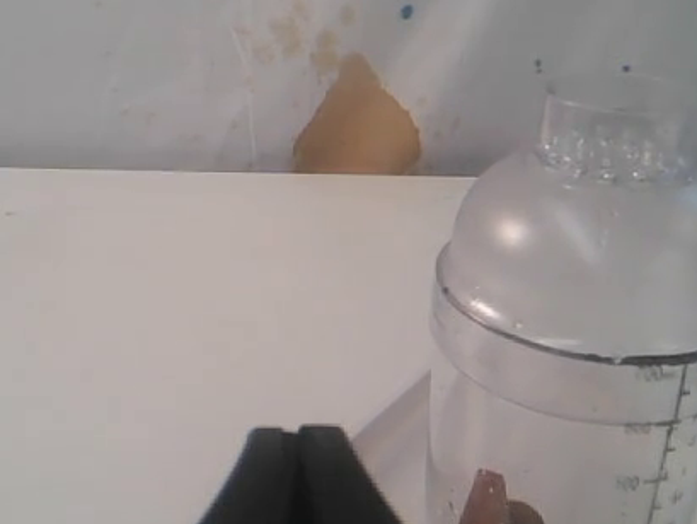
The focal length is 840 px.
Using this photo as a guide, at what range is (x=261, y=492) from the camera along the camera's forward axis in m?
0.094

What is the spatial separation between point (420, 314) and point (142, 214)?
24.8cm

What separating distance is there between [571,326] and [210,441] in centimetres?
25.7

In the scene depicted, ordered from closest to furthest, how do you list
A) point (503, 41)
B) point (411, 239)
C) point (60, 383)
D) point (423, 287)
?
1. point (60, 383)
2. point (423, 287)
3. point (411, 239)
4. point (503, 41)

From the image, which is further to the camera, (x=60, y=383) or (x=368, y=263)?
(x=368, y=263)

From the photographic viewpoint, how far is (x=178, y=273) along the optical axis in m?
0.570

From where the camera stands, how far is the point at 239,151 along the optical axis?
0.740 m

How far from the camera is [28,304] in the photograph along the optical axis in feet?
1.728

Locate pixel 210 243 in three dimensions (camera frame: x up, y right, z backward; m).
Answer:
(0.014, -0.102, -0.613)

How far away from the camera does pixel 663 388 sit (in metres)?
0.210

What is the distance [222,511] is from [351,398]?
1.211 ft

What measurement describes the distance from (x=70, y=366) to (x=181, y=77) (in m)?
0.313

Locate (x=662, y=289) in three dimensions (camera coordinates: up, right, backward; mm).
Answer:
(-6, 73, -204)

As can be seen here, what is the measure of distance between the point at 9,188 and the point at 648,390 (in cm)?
60.3

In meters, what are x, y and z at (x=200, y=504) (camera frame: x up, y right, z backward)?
(-0.111, -0.068, -0.383)

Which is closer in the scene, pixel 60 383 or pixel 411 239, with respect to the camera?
pixel 60 383

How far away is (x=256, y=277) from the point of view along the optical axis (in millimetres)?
570

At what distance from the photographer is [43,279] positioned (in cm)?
55.6

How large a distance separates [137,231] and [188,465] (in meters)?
0.266

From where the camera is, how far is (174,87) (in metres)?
0.702

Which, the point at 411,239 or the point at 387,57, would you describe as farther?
the point at 387,57

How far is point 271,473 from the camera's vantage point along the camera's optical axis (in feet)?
0.326

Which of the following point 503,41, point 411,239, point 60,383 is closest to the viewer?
point 60,383
